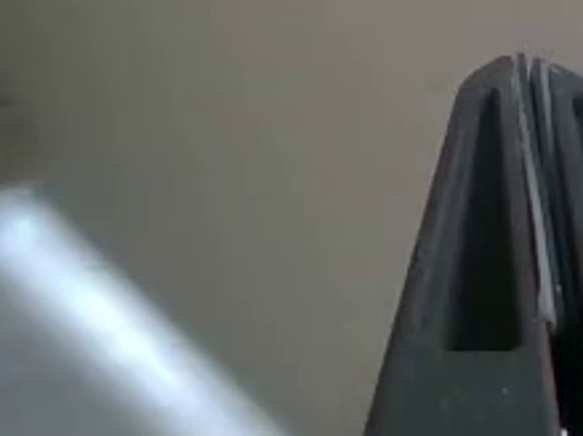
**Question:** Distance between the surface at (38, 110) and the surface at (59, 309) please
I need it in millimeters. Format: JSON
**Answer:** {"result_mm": 238}

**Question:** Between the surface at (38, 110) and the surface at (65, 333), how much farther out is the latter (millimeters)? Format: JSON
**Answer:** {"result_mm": 174}

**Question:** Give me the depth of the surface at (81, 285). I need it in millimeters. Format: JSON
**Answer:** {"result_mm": 824}

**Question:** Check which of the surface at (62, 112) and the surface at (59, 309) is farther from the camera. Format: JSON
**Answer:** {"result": "surface at (59, 309)"}

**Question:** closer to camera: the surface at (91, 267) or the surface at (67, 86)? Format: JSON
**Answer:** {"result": "surface at (67, 86)"}

